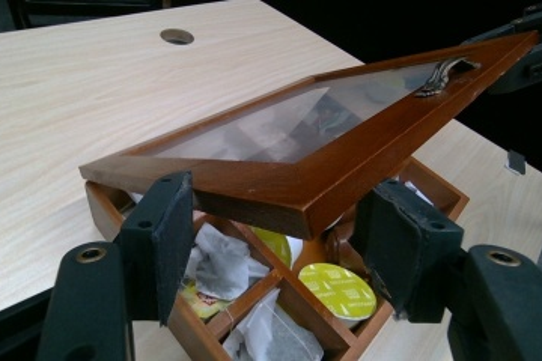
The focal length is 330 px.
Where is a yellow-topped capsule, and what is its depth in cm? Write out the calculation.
Location: (336, 291)
Endpoints: (315, 263), (368, 316)
Apparent size = √((368 - 315)² + (316 - 263)²) = 75 px
True size ≈ 5.1 cm
Distance = focal length × true size / apparent size = 330 × 5.1 / 75 = 22.4 cm
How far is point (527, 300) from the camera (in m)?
0.053
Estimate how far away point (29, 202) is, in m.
0.258
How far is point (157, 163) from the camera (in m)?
0.176
